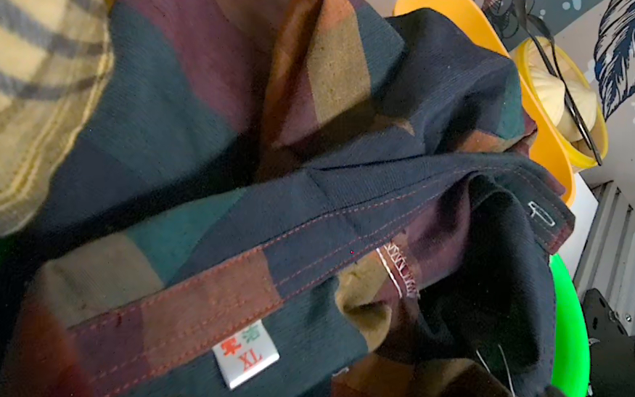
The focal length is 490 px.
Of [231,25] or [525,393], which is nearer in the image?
[525,393]

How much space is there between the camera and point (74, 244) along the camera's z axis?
166 mm

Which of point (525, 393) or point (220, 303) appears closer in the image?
point (220, 303)

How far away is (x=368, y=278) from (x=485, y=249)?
0.207 feet

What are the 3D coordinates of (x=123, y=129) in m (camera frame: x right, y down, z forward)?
(-0.067, -0.023, 0.174)

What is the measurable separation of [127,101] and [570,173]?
18.06 inches

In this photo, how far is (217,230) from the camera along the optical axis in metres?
0.17

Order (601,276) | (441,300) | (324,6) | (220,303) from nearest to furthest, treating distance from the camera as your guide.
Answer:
(220,303)
(324,6)
(441,300)
(601,276)

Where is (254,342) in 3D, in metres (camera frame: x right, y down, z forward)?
(-0.020, 0.044, 0.173)

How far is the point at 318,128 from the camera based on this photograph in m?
0.21

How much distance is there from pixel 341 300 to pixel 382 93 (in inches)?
3.59

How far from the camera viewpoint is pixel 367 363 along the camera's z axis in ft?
0.71

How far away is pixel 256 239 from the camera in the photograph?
0.18 m

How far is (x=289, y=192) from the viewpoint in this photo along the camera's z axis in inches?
7.49

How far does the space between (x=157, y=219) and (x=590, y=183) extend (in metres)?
0.73

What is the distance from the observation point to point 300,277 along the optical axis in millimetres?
187

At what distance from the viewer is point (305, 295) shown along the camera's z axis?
188mm

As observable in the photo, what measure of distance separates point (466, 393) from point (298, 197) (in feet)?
0.35

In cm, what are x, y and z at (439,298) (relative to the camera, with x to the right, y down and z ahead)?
(6.2, 4.6, 24.9)

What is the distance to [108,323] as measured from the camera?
0.14 meters

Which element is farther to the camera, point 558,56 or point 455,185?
point 558,56

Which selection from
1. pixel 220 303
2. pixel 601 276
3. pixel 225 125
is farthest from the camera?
pixel 601 276

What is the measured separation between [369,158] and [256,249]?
0.199ft
